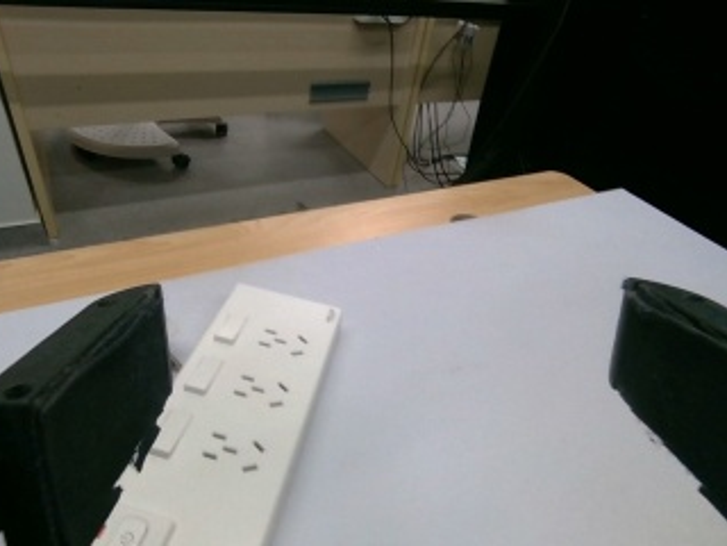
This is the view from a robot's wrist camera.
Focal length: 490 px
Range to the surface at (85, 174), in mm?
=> Depth: 1684 millimeters.
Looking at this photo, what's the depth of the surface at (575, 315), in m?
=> 0.458 meters, roughly.
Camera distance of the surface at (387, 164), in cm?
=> It's roughly 194.4 centimeters from the lens.
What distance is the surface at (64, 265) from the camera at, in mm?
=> Its depth is about 428 millimeters.
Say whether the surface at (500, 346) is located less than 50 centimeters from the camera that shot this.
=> Yes
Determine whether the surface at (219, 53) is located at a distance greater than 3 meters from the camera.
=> No
